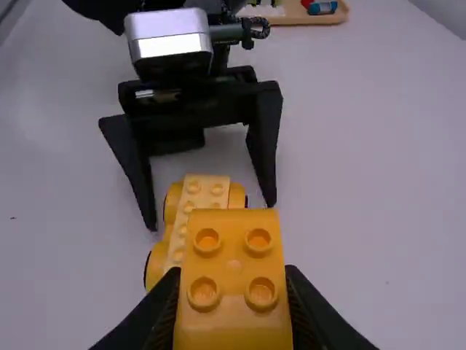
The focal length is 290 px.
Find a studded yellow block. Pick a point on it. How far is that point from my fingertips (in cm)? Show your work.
Where the fingertips would meet: at (235, 283), depth: about 9.5 cm
Studded yellow block: at (234, 298), depth: about 8.1 cm
Ahead = object depth - fingertip depth = 8.1 - 9.5 = -1.4 cm
Right of the fingertips: about -0.1 cm
Down from the fingertips: about -0.1 cm
Straight-line distance = sqrt(ahead^2 + right^2 + down^2) = sqrt((-1.4)^2 + (-0.1)^2 + (-0.1)^2) = 1.4 cm
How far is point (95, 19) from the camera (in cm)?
22.5
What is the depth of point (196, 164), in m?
0.26
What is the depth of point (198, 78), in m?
0.20
